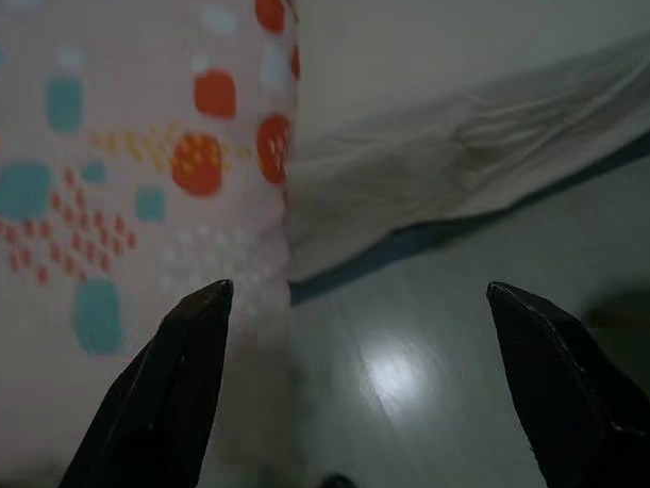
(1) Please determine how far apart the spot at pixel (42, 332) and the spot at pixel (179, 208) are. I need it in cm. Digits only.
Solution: 9.2
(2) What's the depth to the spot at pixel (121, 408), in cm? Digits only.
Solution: 6.9
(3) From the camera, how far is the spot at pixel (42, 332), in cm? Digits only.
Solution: 21.9
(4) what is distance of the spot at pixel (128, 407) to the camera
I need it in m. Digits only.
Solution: 0.069
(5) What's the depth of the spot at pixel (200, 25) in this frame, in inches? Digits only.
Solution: 10.1
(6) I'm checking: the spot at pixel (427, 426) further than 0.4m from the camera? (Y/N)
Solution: Y
